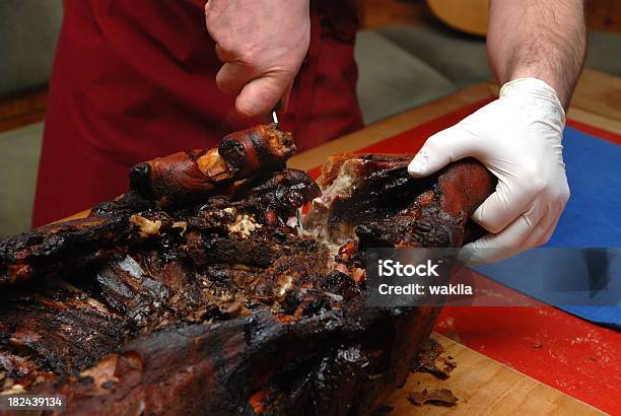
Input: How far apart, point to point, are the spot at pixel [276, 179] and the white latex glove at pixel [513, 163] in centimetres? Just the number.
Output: 23.2
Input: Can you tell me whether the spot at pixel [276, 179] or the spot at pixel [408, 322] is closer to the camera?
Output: spot at pixel [408, 322]
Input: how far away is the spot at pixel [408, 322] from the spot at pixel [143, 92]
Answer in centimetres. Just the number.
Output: 66.8
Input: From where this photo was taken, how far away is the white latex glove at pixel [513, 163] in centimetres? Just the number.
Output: 107.1
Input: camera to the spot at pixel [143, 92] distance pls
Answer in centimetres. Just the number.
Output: 147.8
